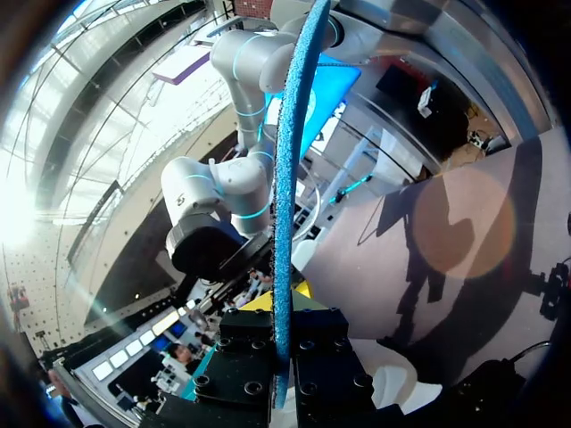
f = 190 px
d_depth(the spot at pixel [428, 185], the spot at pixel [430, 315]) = 7 inches
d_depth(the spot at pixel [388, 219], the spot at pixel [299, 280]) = 10 inches
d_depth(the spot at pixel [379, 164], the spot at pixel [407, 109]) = 23 inches
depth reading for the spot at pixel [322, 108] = 53 inches
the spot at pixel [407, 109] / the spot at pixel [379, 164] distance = 29 inches
